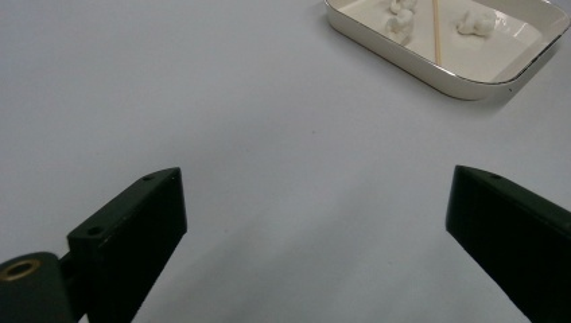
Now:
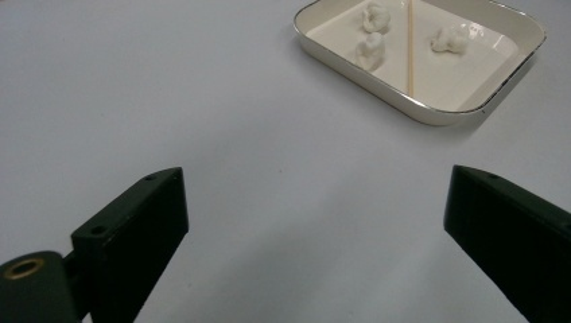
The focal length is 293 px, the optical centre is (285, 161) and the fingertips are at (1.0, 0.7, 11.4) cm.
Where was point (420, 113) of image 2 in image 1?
[451, 85]
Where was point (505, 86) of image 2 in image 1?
[535, 63]
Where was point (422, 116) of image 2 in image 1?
[452, 88]
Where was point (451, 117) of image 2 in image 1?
[482, 89]
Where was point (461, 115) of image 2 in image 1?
[492, 86]
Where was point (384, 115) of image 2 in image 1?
[413, 87]
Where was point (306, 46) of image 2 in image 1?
[335, 22]
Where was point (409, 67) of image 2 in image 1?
[436, 46]
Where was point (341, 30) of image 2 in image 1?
[369, 9]
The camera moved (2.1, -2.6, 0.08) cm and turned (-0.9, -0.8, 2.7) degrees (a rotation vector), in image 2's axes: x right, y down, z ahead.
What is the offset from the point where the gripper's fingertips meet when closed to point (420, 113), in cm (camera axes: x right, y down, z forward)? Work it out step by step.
Match in image 1: (451, 85)
Lens distortion: small
With the camera's turn undone = (451, 85) rotated by (0.9, 0.8, -2.7) degrees = (453, 71)
Disparity in y = 71 - 113 = -42 px
Pixels from centre = 71 - 161 = -90 px
Depth = (focal length * move down - pixels from centre * move ahead) / disparity = (293 * (-2.6) - (-90) * 0.08) / (-42) = (-761.8 - (-7.2)) / (-42) = -754.6 / (-42) = 18.0 cm
Right of the camera = (x - centre x) * depth / focal length = (420 - 285) * 18.0 / 293 = 8.3 cm
Down from the camera = (y - centre y) * depth / focal length = (113 - 161) * 18.0 / 293 = -2.9 cm
From the fingertips = (right, down, depth) - fingertips = (8.3, -2.9, 18.0) - (1.0, 0.7, 11.4) = (7.3, -3.6, 6.6) cm
Between the fingers? no
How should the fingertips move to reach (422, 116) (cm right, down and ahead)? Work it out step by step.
Match in image 1: (452, 88)
Lens distortion: small
With the camera's turn undone = (452, 88) rotated by (0.9, 0.8, -2.7) degrees = (454, 74)
Disparity in y = 74 - 116 = -42 px
Pixels from centre = 74 - 161 = -87 px
Depth = (focal length * move down - pixels from centre * move ahead) / disparity = (293 * (-2.6) - (-87) * 0.08) / (-42) = (-761.8 - (-6.96)) / (-42) = -754.84 / (-42) = 18.0 cm
Right of the camera = (x - centre x) * depth / focal length = (422 - 285) * 18.0 / 293 = 8.4 cm
Down from the camera = (y - centre y) * depth / focal length = (116 - 161) * 18.0 / 293 = -2.8 cm
From the fingertips = (right, down, depth) - fingertips = (8.4, -2.8, 18.0) - (1.0, 0.7, 11.4) = (7.4, -3.5, 6.6) cm
Between the fingers? no
